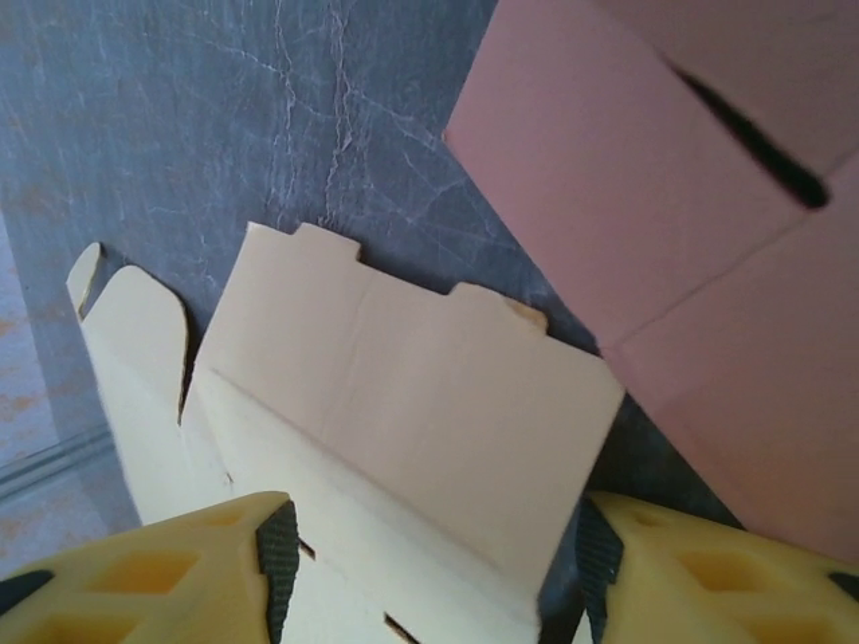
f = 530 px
Prompt: which direction should the robot hand go, and how much, to face the pink blank seen at (698, 201) straight on
I need it in inches.
Response: Right 1.2 inches; up 2.3 inches.

